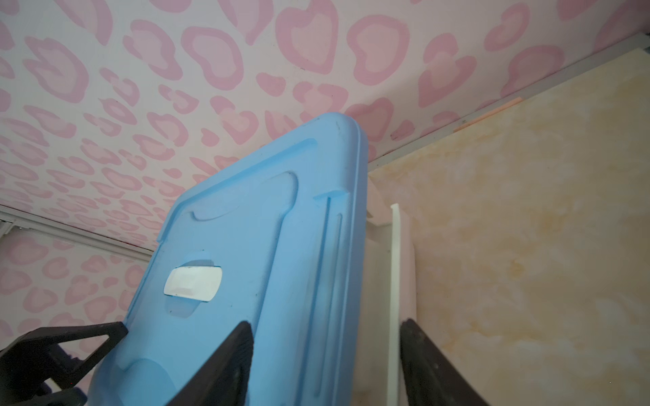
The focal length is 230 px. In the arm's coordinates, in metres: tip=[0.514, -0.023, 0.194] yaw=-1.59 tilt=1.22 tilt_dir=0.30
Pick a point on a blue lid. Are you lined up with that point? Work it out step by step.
Blue lid: pixel (246, 228)
Where the gripper would land, going straight down: (326, 334)
Error right in the image ~ -0.074 m
Error up in the image ~ 0.075 m
Image right, in the arm's axes = (cos(yaw), sin(yaw)) = (cos(-1.59), sin(-1.59)) = (-0.019, -1.000)
Image up, in the arm's axes = (-sin(yaw), cos(yaw)) = (1.000, -0.019)
Move = error right * image right + error up * image up = -0.074 * (-0.019, -1.000) + 0.075 * (1.000, -0.019) = (0.076, 0.073) m
Goal = tip + move = (0.514, -0.023) + (0.076, 0.073) = (0.590, 0.050) m
Length of the move = sqrt(0.076**2 + 0.073**2) = 0.105 m
Lined up (within 0.02 m)? 0.105 >= 0.02, so no
